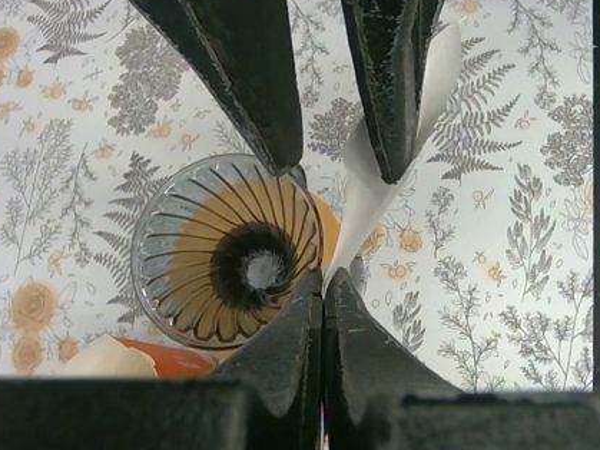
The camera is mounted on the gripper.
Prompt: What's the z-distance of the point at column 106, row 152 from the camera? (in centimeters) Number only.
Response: 53.9

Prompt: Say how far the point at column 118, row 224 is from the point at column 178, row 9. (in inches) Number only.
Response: 17.6

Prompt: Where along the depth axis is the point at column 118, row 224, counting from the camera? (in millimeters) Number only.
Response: 515

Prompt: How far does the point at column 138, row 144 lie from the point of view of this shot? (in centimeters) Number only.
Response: 53.3

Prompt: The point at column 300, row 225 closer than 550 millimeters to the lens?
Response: yes

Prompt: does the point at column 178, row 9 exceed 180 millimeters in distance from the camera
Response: no

